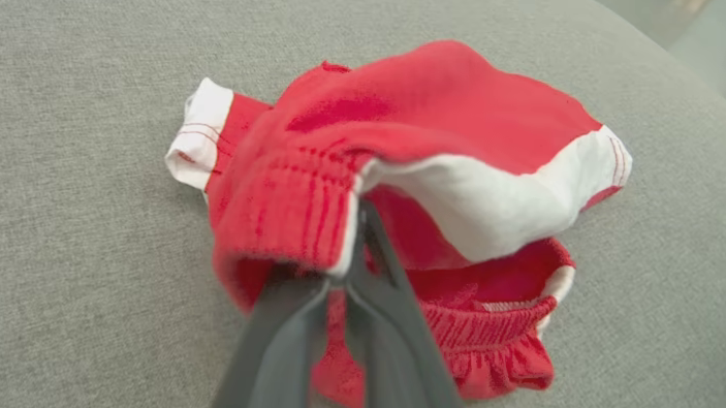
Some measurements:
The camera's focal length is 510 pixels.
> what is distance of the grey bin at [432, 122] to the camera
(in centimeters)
can't see any grey bin
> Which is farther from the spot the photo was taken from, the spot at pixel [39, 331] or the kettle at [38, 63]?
kettle not visible
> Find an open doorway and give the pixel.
not in the image
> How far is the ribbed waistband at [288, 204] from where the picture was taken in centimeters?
8.7
